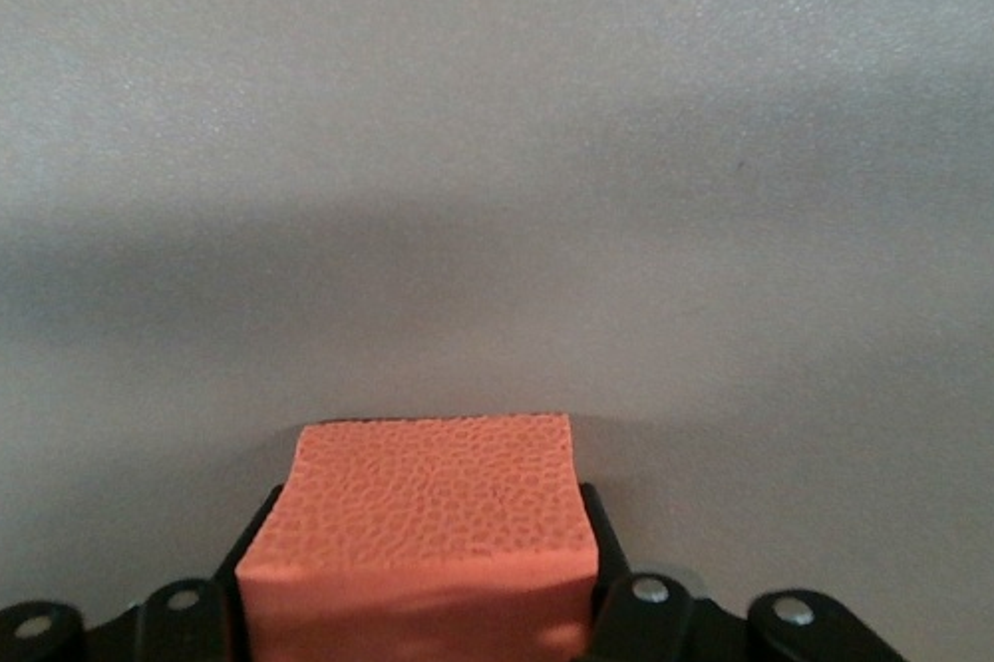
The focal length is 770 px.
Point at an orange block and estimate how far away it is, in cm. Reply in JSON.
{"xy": [416, 573], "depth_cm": 11.6}
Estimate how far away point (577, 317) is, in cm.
15.5
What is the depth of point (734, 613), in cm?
16.2
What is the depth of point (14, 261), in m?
0.157
